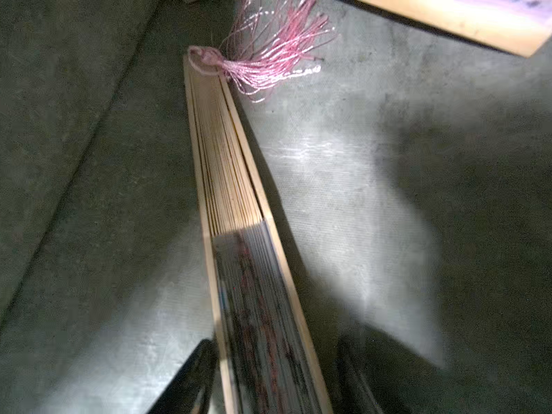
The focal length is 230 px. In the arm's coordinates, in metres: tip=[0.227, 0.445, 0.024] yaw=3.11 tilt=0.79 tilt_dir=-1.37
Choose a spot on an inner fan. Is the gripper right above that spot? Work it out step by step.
Inner fan: pixel (239, 200)
Going straight down, the gripper lands at: (269, 345)
Error right in the image ≈ -0.011 m
Error up in the image ≈ 0.056 m
Image right, in the arm's axes = (cos(yaw), sin(yaw)) = (cos(3.11), sin(3.11)) = (-1.000, 0.032)
Image up, in the arm's axes = (-sin(yaw), cos(yaw)) = (-0.032, -1.000)
Move = error right * image right + error up * image up = -0.011 * (-1.000, 0.032) + 0.056 * (-0.032, -1.000) = (0.009, -0.056) m
Target = tip + move = (0.227, 0.445) + (0.009, -0.056) = (0.236, 0.389) m
Distance to move = sqrt(0.009^2 + (-0.056)^2) = 0.057 m
Lined up (within 0.02 m)? 0.057 >= 0.02, so no
